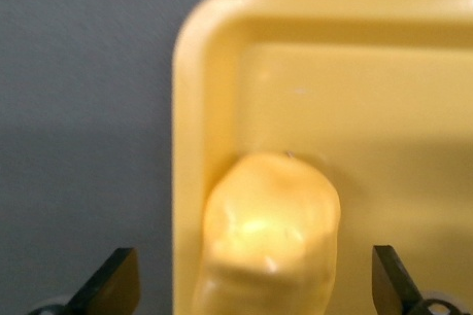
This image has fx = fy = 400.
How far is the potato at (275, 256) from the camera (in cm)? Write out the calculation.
Actual span ≈ 6.0 cm
Edges: (201, 248), (336, 263)
Span in the image = √((336 − 201)² + (263 − 248)²) = 136 px
Depth = focal length × actual span / span in the image = 400 × 6.0 / 136 = 17.6 cm
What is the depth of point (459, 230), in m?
0.210
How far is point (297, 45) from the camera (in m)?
0.204
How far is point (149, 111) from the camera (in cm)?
21.5
